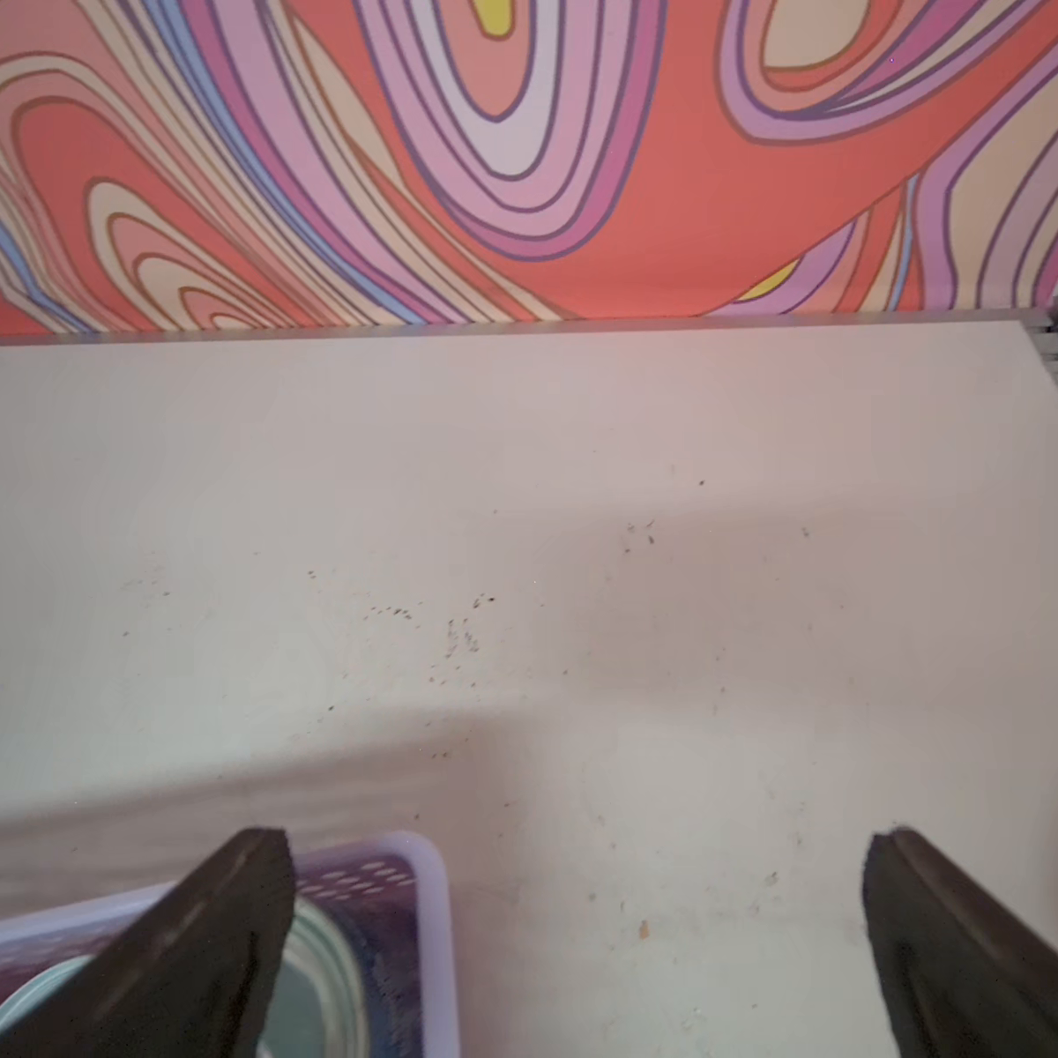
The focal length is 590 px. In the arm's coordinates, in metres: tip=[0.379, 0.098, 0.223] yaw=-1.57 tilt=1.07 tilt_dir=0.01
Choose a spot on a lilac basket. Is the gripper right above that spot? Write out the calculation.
Lilac basket: at (373, 883)
Where the gripper would land: (602, 933)
Offset right in the image ~ -0.081 m
Offset up in the image ~ 0.011 m
Image right, in the arm's axes = (cos(yaw), sin(yaw)) = (cos(-1.57), sin(-1.57)) = (0.001, -1.000)
Image up, in the arm's axes = (-sin(yaw), cos(yaw)) = (1.000, 0.001)
Move = offset right * image right + offset up * image up = -0.081 * (0.001, -1.000) + 0.011 * (1.000, 0.001) = (0.011, 0.081) m
Goal = tip + move = (0.379, 0.098) + (0.011, 0.081) = (0.390, 0.179) m
Length of the move = sqrt(0.011**2 + 0.081**2) = 0.082 m
Lined up (within 0.02 m)? 0.082 >= 0.02, so no
